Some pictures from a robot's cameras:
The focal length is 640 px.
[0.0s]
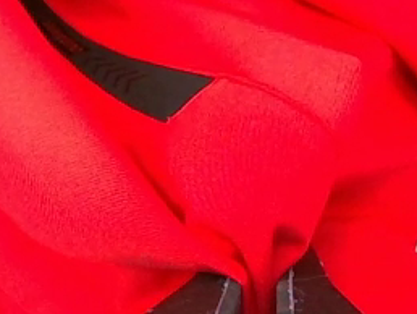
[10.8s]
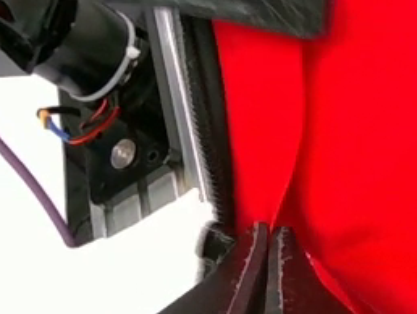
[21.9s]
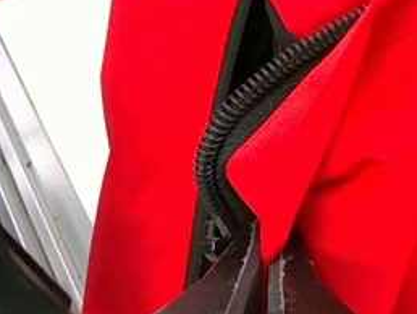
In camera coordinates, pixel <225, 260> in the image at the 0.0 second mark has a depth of 11.8 cm.
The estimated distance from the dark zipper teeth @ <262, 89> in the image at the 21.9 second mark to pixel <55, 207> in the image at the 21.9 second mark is 31.7 cm.
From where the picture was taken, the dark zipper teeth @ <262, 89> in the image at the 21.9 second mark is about 15.1 cm away.
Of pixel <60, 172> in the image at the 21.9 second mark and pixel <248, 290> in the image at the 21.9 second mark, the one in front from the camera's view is pixel <248, 290> in the image at the 21.9 second mark.
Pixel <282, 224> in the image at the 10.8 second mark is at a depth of 15.8 cm.
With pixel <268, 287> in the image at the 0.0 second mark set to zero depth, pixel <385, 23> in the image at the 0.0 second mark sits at 8.6 cm.
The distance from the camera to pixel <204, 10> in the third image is 31.3 cm.
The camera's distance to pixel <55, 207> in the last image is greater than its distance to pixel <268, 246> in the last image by 31.8 cm.
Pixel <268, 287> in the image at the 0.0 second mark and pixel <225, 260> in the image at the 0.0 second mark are 1.0 cm apart.
